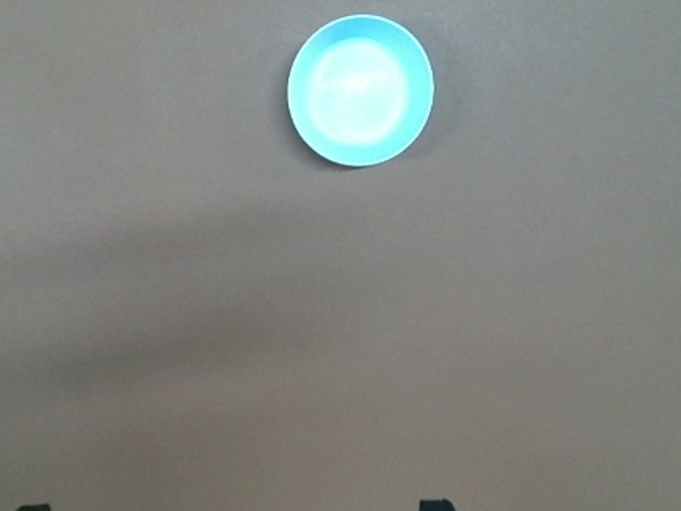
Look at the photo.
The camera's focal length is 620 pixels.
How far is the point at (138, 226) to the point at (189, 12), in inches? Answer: They're about 7.7 inches apart.
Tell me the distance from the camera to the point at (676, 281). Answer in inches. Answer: 24.0 inches or so.
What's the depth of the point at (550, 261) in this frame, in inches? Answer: Close to 23.6 inches.
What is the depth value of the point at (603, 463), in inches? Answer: It's roughly 25.5 inches from the lens.
